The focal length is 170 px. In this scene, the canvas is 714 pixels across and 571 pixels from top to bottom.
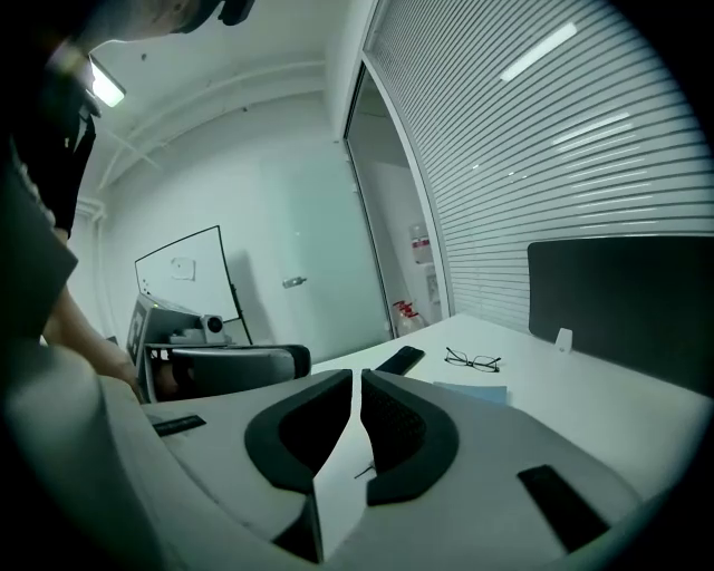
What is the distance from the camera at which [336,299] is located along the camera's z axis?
1.540 metres

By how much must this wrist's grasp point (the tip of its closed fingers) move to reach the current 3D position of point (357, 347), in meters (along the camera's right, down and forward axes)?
(0.005, 0.591, 1.510)

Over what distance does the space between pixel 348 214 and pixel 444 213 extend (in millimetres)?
1064

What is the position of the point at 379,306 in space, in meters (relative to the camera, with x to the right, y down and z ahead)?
(0.217, 0.228, 1.629)

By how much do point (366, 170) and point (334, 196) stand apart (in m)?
0.694

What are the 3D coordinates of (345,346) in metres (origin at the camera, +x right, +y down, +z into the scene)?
(-0.122, 0.623, 1.591)

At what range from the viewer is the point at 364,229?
1547 mm

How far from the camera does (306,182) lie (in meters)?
1.408

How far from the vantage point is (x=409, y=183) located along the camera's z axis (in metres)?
1.897

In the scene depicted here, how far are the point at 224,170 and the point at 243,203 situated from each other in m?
0.532

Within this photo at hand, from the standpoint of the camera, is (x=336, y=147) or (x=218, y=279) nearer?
(x=218, y=279)

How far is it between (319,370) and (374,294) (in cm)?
118.2

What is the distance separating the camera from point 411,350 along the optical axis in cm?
45.0

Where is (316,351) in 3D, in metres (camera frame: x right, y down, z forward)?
(-0.402, 0.671, 1.545)

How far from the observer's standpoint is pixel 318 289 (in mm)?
1504

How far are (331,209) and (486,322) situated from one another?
1.453 meters

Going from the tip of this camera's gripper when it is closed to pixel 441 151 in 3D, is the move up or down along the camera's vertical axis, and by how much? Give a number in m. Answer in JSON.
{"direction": "up", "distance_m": 0.546}

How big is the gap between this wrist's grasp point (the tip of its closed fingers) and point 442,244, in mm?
690

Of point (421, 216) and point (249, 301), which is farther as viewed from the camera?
point (421, 216)

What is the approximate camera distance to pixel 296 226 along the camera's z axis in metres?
1.427

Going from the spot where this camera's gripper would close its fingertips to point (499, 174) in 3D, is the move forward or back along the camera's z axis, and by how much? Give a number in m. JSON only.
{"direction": "forward", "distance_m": 0.228}

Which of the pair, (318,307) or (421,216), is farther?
(421,216)

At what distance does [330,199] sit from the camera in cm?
146.3

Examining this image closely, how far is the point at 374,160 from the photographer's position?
1789 millimetres

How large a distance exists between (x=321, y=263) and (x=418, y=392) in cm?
148.3
